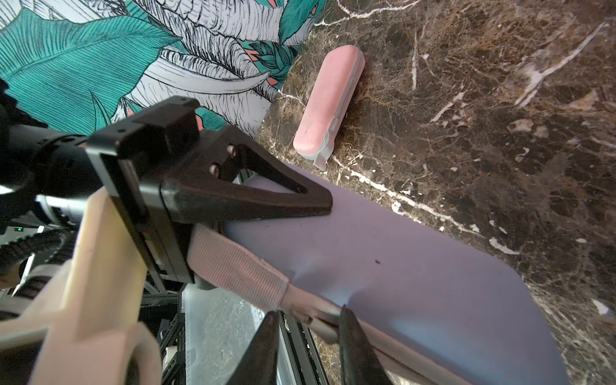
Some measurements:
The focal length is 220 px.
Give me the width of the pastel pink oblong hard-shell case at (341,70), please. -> 6.7 centimetres.
